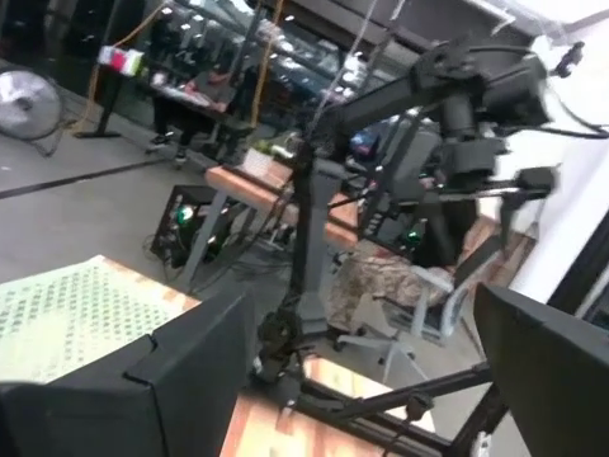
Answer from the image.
Relative to the camera, the surface at (581, 43) sits at a depth of 3.71 metres.
Of the surface at (284, 236) and the surface at (286, 386), the one nearer the lens is the surface at (286, 386).
As far as I can tell, the surface at (15, 239) is 2.30 metres from the camera.
From where the picture was taken, the surface at (70, 227) is about 2.63 metres away.
The camera sees the surface at (154, 227) at a depth of 3.11 metres.
